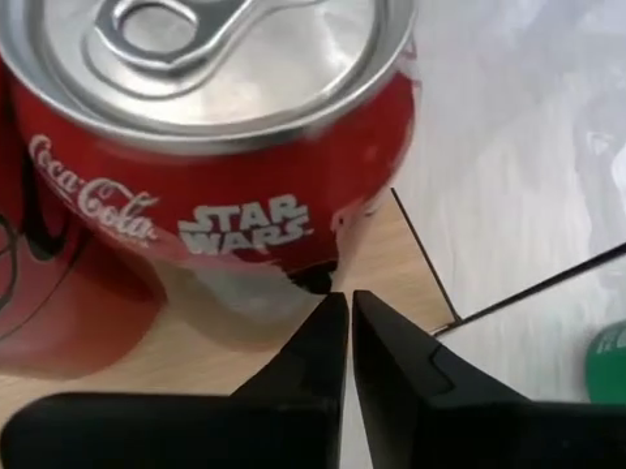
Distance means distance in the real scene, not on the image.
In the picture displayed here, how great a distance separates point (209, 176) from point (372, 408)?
0.052m

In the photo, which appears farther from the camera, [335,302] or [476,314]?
[476,314]

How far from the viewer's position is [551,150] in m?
0.257

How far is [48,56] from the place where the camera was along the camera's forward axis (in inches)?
2.67

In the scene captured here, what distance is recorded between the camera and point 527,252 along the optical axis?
0.228 meters

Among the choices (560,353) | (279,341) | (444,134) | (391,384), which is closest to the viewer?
(391,384)

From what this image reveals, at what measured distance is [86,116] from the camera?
0.215 feet

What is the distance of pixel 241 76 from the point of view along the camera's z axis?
0.070m

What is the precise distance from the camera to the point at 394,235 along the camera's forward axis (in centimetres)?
17.0

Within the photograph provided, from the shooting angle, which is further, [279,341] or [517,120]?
[517,120]

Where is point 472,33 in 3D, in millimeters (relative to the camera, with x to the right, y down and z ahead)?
(109, -139, 295)

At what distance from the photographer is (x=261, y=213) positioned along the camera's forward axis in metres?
0.075

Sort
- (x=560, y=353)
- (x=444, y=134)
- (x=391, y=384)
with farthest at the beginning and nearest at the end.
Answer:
(x=444, y=134), (x=560, y=353), (x=391, y=384)

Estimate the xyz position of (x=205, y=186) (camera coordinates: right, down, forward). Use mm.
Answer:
(-18, -8, 71)

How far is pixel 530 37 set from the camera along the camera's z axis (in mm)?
297

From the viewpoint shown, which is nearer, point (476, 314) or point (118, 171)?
point (118, 171)

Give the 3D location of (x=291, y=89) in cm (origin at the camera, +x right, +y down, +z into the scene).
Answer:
(-0.4, -2.4, 7.0)

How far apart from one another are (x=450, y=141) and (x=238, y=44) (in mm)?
208

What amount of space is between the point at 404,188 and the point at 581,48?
17.6 centimetres

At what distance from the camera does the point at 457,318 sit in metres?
0.160

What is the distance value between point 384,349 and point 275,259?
2.7cm

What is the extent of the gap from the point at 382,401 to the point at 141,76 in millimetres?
68

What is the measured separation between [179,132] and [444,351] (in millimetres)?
57
